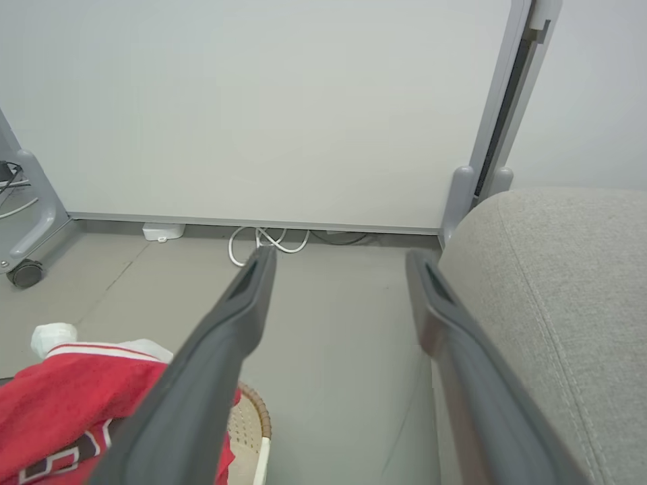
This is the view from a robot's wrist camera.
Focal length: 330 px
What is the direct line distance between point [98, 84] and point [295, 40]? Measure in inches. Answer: 15.2 inches
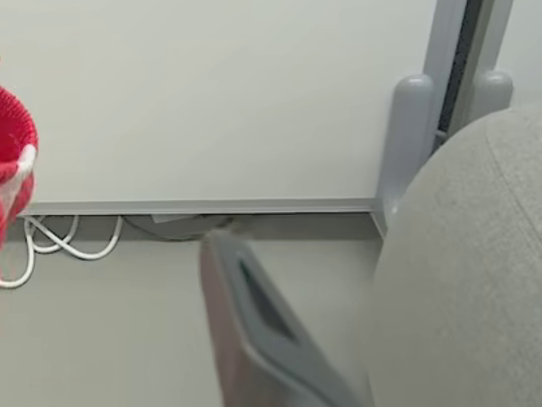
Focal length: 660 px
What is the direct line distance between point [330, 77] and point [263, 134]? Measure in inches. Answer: 3.8 inches
